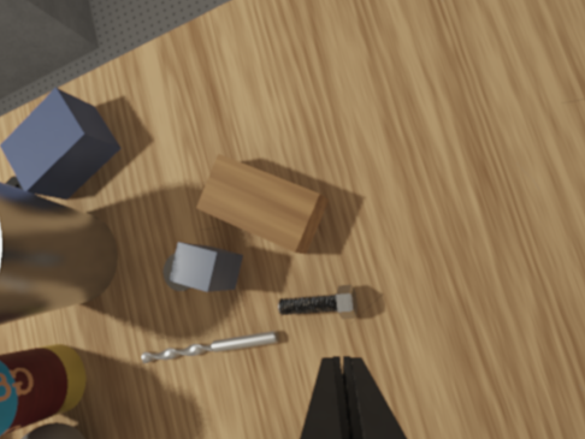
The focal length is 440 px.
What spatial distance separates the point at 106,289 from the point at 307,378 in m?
0.148

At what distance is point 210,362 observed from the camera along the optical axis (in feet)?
0.864

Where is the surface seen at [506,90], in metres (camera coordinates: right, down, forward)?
(0.110, -0.066, 0.229)

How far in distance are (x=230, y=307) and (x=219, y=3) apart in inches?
49.79

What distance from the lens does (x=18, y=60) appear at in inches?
54.96

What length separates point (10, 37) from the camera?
1.299 meters

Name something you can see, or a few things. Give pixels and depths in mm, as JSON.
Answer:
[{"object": "cup", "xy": [28, 257], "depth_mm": 217}, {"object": "bolt", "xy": [323, 303], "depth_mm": 234}, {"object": "block", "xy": [206, 267], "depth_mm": 234}]

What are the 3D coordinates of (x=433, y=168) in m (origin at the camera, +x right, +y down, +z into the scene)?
(0.075, -0.027, 0.236)

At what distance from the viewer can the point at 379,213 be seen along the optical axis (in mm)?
242

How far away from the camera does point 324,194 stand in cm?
25.3

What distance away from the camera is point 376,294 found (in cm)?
23.7

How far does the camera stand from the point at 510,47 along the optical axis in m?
0.231

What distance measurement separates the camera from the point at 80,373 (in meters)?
0.287

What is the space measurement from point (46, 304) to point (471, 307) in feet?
0.751

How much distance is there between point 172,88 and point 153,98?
15 millimetres
